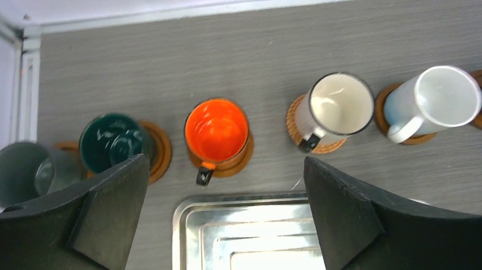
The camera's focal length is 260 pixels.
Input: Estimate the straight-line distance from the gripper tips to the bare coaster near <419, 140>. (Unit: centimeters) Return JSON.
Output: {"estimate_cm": 42.1}
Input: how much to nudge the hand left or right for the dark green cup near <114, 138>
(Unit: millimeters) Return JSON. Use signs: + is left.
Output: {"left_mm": 175}
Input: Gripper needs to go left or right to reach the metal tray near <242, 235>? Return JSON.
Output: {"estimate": "right"}
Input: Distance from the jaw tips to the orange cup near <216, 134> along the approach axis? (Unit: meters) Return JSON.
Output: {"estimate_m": 0.189}
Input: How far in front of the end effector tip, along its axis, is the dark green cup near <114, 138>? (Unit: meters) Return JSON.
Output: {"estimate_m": 0.166}
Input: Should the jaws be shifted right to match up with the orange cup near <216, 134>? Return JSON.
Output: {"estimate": false}
